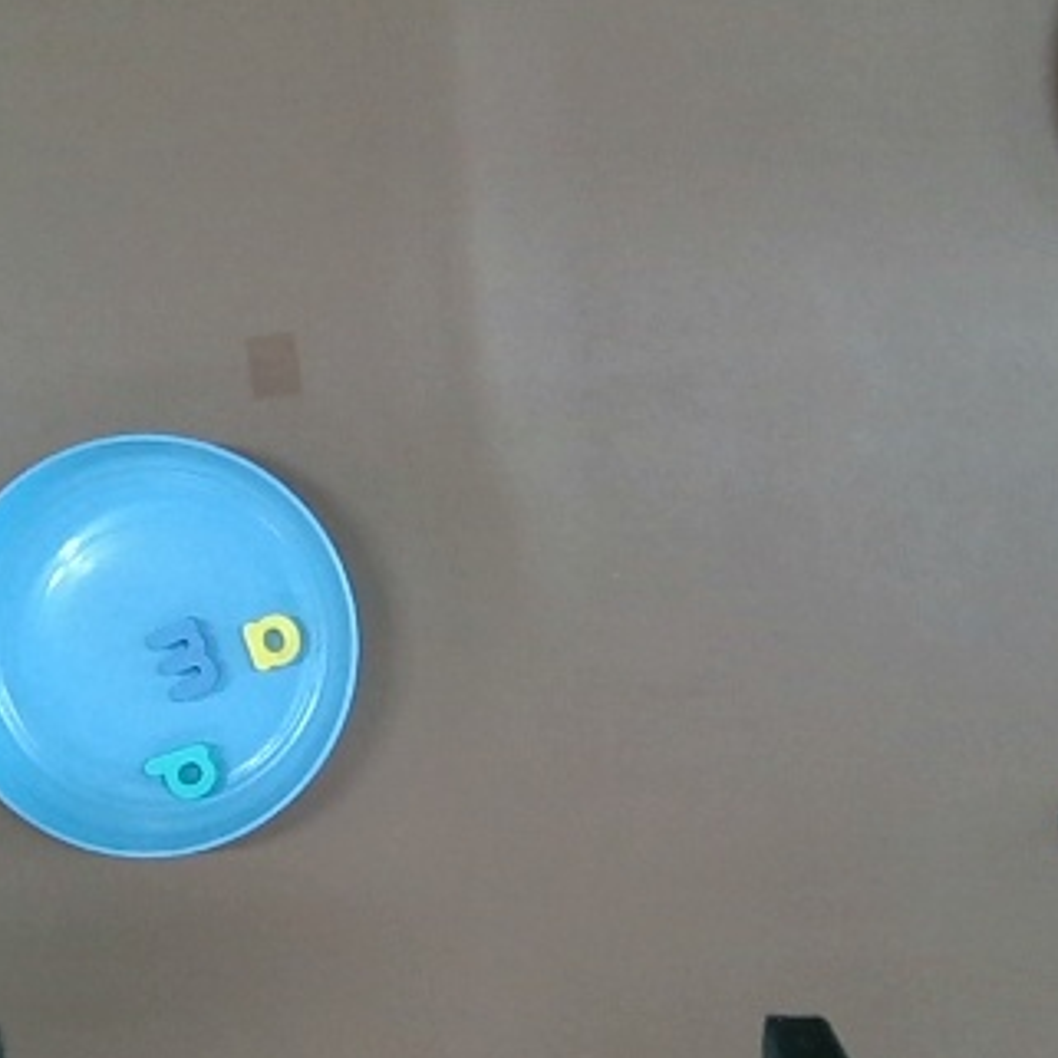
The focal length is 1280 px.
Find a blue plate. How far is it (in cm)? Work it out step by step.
Position in the image: (143, 621)
Opposite edges: (146, 436), (146, 855)
Span in the image = 855 - 436 = 419 px
Physical span ≈ 19.8 cm
Depth = focal length * physical span / span in the image = 1280 * 19.8 / 419 = 60.5 cm
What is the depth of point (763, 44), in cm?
62.2
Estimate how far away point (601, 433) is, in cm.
62.4
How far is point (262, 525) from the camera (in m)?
0.61
